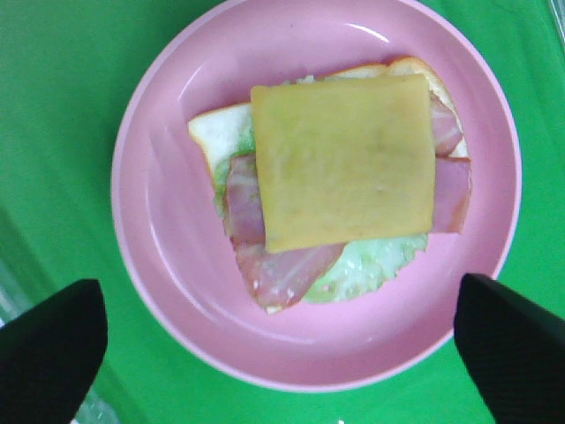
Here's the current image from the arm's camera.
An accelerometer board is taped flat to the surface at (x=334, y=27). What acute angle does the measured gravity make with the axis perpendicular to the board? 24 deg
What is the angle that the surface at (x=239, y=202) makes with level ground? 3 deg
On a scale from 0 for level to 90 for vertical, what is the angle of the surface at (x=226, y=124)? 10 deg
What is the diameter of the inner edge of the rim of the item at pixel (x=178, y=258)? 20.1 cm
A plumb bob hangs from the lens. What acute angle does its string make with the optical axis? 17 deg
